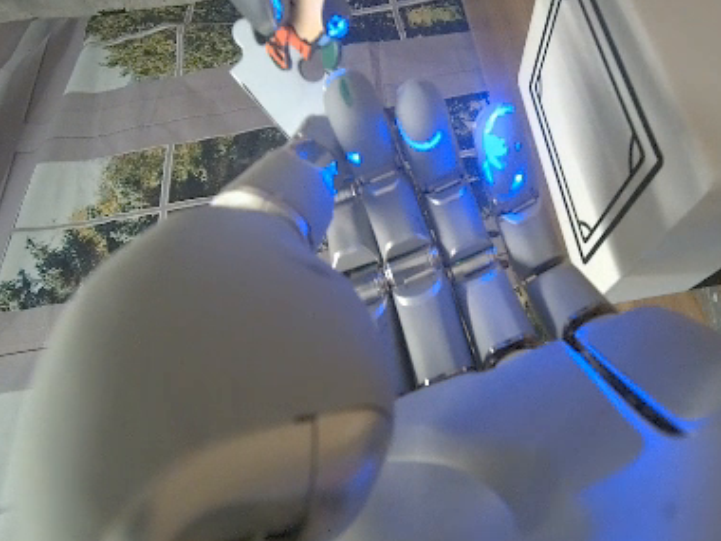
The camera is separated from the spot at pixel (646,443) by 5.4 centimeters.
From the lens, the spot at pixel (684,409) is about 5.5 centimeters away.
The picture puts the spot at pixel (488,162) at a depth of 10.5 centimeters.
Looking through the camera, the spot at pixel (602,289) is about 19.2 centimeters away.
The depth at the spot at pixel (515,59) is 50.9 centimeters.
